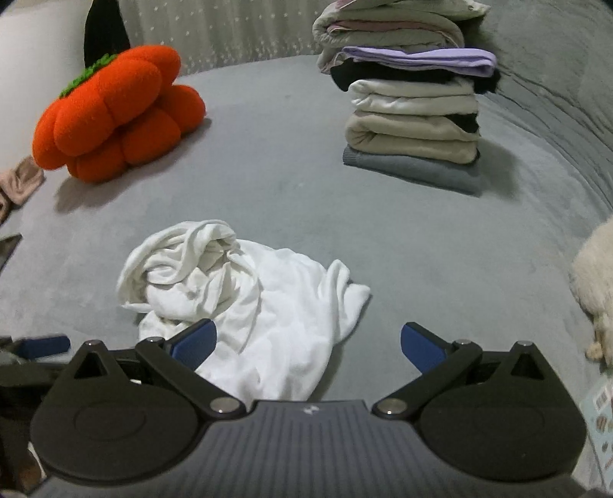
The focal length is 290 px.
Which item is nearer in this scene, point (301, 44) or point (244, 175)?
point (244, 175)

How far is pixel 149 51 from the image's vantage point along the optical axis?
0.393 m

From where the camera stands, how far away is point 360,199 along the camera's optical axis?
353 millimetres

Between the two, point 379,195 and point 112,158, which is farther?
point 112,158

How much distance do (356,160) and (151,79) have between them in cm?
40.0

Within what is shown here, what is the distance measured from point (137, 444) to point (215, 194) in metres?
0.383

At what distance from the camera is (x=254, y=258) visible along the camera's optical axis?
282mm

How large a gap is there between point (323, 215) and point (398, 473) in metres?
0.313

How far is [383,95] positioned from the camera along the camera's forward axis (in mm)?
335

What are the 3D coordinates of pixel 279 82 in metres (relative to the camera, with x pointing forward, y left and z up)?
(0.814, 0.098, 0.569)

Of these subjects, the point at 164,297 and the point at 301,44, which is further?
the point at 301,44

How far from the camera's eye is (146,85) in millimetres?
385

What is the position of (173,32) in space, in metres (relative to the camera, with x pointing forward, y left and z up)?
(1.624, 1.132, 1.853)

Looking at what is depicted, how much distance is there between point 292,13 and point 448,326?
241.6 cm

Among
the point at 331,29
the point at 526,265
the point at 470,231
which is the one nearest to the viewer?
the point at 526,265

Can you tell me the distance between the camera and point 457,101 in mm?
290

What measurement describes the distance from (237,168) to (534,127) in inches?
25.68

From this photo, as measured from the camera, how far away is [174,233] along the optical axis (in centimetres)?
26.1

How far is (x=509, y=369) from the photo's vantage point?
0.061 m

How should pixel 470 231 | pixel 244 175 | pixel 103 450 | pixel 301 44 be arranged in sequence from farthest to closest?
1. pixel 301 44
2. pixel 244 175
3. pixel 470 231
4. pixel 103 450

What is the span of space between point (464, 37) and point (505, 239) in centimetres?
93.8

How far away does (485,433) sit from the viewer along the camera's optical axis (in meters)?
0.040

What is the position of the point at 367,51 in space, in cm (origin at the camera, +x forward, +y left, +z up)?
(29.4, -7.4, 26.2)
